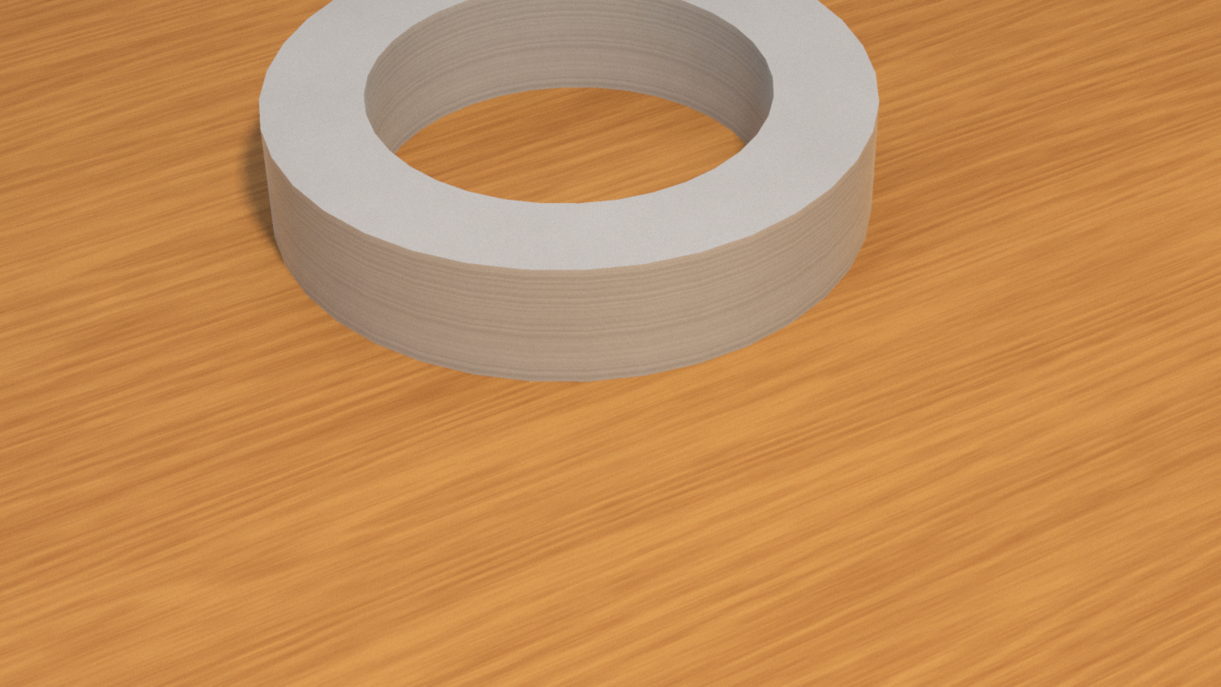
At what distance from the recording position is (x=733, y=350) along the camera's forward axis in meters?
0.394

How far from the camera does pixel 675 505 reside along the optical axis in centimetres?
36.4

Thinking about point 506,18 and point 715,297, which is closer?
point 715,297

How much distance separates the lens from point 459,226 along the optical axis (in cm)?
38.4

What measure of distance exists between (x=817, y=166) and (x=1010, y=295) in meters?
0.043

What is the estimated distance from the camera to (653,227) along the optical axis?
1.256 ft

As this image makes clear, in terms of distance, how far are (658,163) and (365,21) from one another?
0.208 ft

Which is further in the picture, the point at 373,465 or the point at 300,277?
the point at 300,277

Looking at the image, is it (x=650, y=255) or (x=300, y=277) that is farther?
(x=300, y=277)

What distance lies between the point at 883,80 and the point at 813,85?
0.165ft

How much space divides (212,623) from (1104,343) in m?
0.162

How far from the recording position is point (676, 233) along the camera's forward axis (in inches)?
15.01

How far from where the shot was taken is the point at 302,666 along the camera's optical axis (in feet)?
1.105

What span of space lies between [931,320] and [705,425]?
0.163 ft

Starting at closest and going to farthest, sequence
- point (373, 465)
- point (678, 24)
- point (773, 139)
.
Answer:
point (373, 465), point (773, 139), point (678, 24)

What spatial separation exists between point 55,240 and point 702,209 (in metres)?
0.125

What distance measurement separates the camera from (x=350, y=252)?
15.29 inches

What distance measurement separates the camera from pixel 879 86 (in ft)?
1.515

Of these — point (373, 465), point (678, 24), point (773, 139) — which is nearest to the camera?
point (373, 465)

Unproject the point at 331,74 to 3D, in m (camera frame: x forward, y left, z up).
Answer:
(0.422, 0.052, 0.050)

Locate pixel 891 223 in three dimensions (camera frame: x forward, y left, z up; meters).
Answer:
(0.424, -0.053, 0.023)

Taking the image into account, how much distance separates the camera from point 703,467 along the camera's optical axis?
1.216ft

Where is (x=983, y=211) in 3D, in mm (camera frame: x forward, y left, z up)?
(427, -71, 25)
